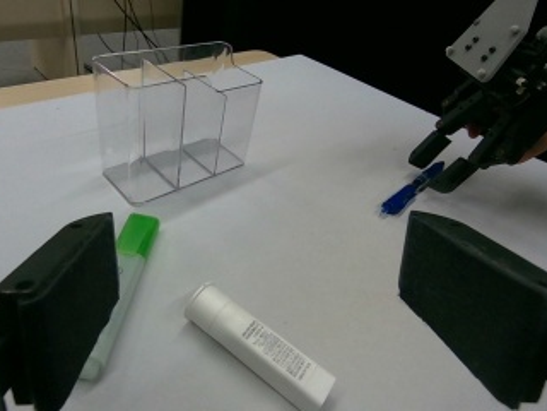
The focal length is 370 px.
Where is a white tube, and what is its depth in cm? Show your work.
Pixel: (298, 377)
Endpoints: (246, 364), (273, 331)
Apparent size = √((273 − 246)² + (364 − 331)²) = 43 px
Actual size ≈ 2.3 cm
Distance = focal length × actual size / apparent size = 370 × 2.3 / 43 = 19.8 cm
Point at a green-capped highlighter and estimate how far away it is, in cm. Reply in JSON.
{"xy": [141, 226], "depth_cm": 26.6}
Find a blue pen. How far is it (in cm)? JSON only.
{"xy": [397, 201], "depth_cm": 34.7}
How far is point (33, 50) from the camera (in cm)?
203.8
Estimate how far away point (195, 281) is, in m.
0.253
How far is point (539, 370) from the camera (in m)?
0.066
